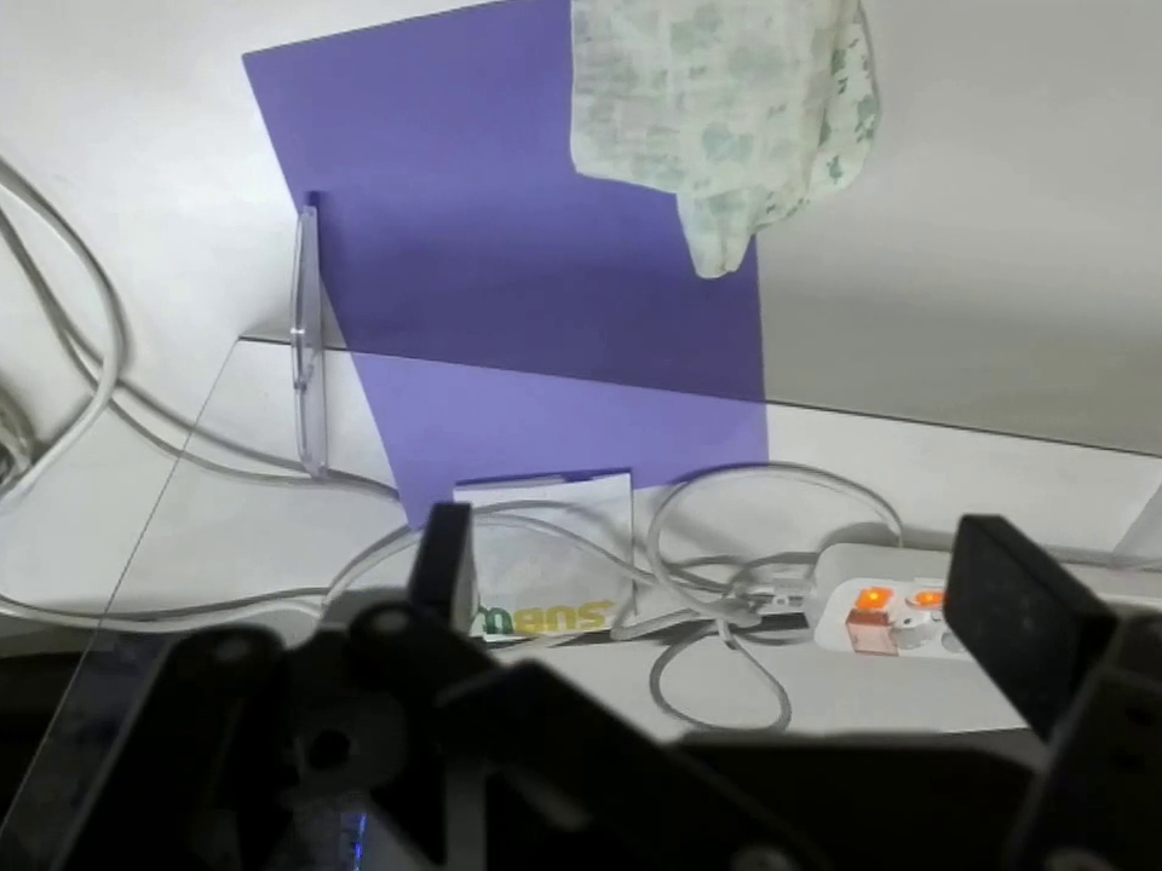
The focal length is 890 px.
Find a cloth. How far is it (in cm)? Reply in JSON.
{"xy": [724, 92], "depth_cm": 43.8}
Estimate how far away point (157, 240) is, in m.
0.516
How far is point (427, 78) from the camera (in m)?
0.466
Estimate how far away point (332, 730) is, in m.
0.113
